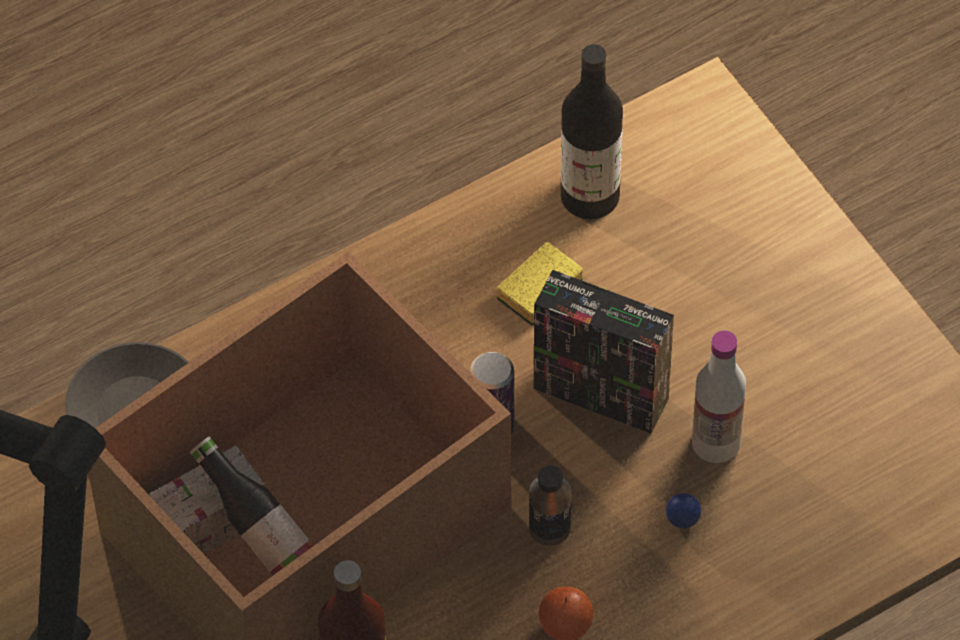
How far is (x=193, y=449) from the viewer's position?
4.540 m

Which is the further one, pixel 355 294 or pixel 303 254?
pixel 303 254

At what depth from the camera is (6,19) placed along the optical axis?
6028 mm

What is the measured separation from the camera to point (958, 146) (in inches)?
231.45

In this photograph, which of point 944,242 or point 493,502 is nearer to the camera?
point 493,502

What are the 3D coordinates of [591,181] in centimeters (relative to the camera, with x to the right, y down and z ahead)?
(14.0, -17.4, 480.6)

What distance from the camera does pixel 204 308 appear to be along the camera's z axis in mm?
5732

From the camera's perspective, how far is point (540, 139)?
5893 millimetres

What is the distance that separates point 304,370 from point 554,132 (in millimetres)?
1299

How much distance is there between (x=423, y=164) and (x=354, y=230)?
0.160 meters

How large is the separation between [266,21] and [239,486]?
1.634 metres

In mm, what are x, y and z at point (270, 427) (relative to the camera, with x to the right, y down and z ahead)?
(-258, 132, 4712)

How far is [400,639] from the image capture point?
4.555 meters

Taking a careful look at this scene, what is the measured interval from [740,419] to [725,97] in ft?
1.780

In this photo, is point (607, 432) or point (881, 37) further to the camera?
point (881, 37)

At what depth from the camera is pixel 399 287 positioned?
4824 millimetres

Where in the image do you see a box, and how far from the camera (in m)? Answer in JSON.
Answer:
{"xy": [602, 351], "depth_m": 4.597}

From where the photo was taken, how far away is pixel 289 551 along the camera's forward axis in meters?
4.518
